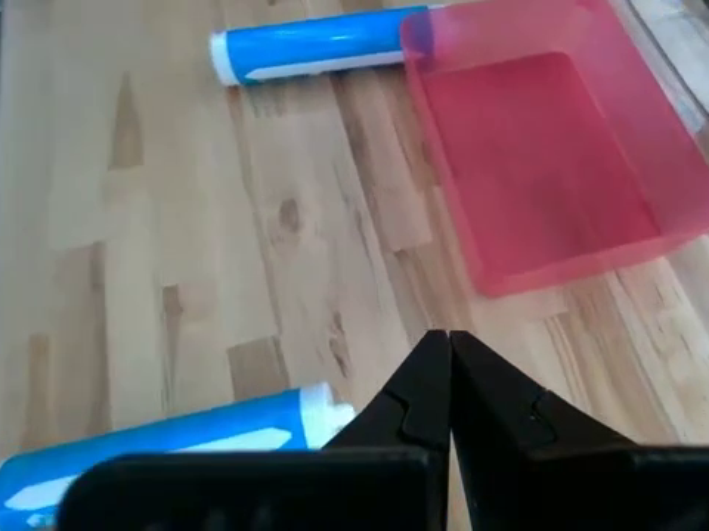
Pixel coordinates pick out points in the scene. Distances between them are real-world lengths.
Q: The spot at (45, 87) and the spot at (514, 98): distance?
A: Approximately 460mm
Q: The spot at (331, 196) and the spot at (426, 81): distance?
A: Approximately 154mm
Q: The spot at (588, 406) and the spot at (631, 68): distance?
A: Approximately 279mm
